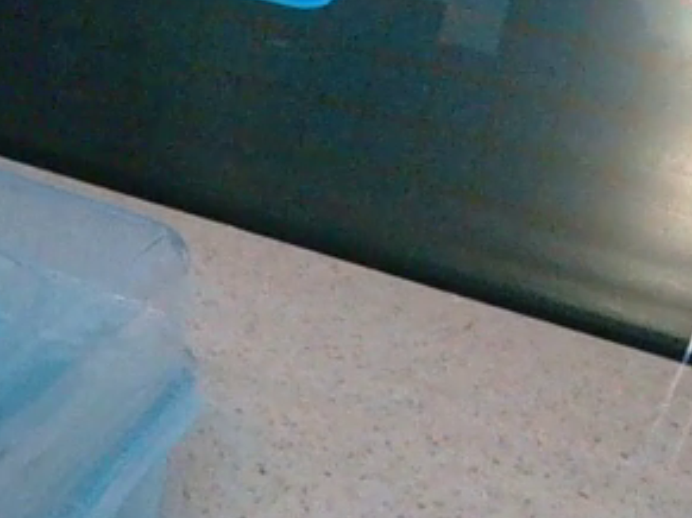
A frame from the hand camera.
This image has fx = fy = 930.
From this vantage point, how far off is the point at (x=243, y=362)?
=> ~46.0 centimetres
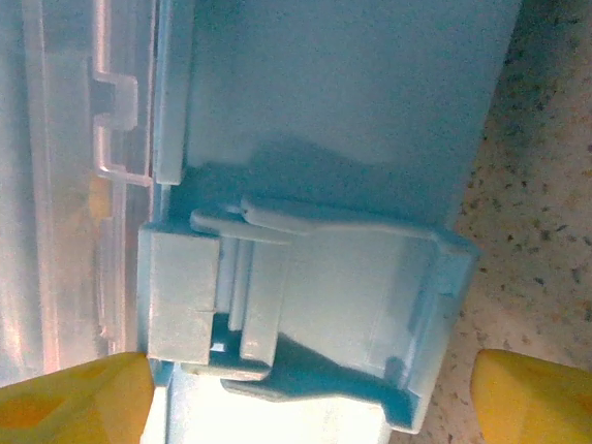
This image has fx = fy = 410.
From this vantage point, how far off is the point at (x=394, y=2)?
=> ~7.7 centimetres
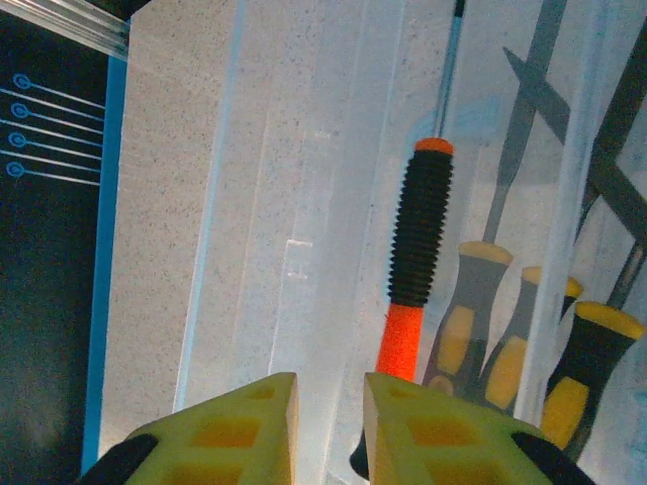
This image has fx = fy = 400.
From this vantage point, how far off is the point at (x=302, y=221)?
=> ~29.4 centimetres
